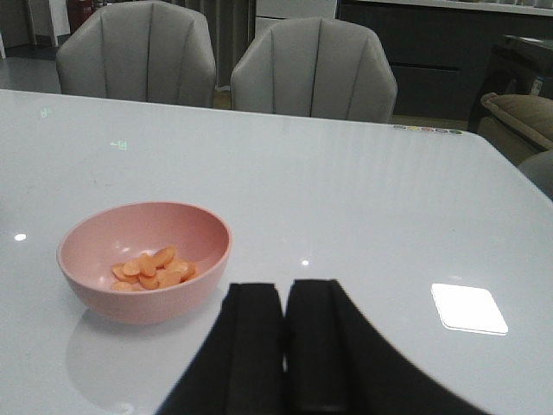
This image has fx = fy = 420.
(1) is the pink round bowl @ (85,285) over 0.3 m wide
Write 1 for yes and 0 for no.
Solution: 0
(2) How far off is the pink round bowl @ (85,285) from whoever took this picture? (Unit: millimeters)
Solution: 298 mm
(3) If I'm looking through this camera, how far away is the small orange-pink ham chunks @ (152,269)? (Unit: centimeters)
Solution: 39.3 cm
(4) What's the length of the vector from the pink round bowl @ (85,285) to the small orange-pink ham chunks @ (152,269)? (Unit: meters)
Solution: 0.096 m
